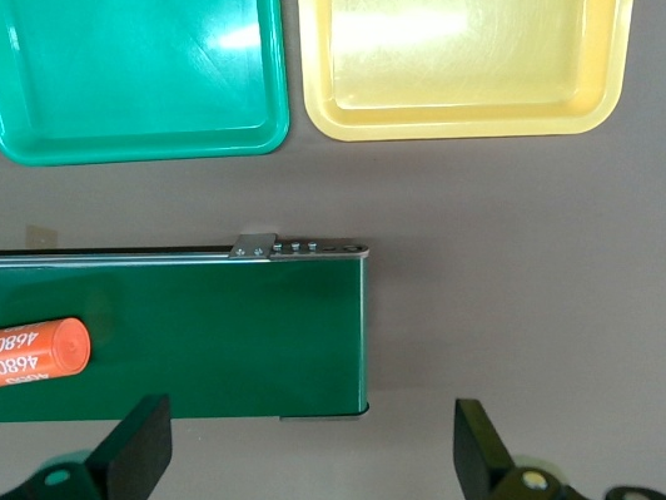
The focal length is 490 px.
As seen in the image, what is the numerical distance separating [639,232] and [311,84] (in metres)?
0.342

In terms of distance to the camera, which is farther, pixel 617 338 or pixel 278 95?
pixel 617 338

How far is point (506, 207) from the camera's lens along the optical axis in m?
0.450

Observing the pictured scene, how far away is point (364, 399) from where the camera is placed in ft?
1.473

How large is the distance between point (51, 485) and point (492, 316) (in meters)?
0.440

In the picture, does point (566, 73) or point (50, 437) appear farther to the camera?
point (50, 437)

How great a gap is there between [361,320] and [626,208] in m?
0.276

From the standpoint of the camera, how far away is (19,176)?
1.472 feet

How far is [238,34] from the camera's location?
0.407m

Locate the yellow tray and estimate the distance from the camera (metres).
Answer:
(472, 30), 0.403 metres

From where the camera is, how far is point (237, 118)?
1.405ft

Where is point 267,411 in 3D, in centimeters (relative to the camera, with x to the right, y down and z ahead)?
(-5.9, 14.5, 44.2)

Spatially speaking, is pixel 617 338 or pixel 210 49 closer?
pixel 210 49

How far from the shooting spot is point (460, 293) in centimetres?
47.9

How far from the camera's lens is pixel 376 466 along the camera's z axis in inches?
21.49

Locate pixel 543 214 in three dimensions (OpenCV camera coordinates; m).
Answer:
(0.201, -0.033, 0.452)

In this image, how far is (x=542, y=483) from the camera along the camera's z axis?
10.2cm

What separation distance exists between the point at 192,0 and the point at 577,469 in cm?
62.2
